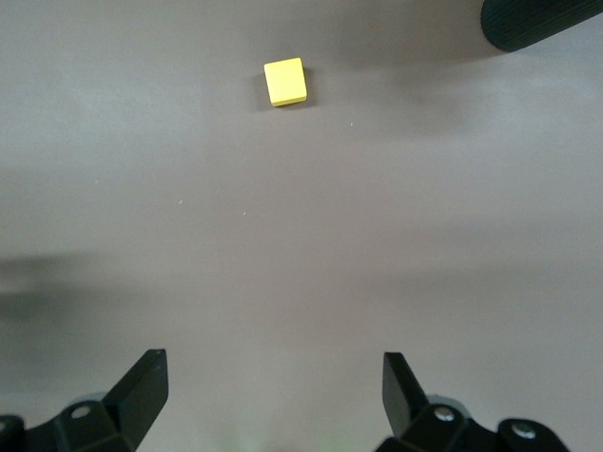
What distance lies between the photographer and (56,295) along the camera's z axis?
0.595 metres

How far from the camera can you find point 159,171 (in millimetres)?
557

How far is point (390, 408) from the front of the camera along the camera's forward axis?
0.134 m

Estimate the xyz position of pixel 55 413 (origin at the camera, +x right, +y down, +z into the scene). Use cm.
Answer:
(-43.1, 32.9, 63.9)

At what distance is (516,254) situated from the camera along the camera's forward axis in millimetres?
588

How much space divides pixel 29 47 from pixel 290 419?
2.335 ft

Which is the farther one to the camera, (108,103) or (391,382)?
(108,103)

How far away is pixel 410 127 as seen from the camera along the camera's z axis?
54.8 cm

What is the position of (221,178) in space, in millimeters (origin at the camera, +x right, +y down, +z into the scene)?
(-122, -72, 561)

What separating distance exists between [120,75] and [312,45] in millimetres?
280

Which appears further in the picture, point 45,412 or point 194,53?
point 45,412

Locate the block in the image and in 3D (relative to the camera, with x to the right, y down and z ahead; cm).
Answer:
[286, 83], at (-2.0, -18.9, 48.6)

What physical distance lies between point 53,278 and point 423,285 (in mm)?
599

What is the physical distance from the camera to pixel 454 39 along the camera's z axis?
0.524 m

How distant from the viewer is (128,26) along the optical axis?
516 millimetres

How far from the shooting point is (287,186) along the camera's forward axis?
56.4 centimetres

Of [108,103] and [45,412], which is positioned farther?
[45,412]

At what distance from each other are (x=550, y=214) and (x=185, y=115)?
583mm
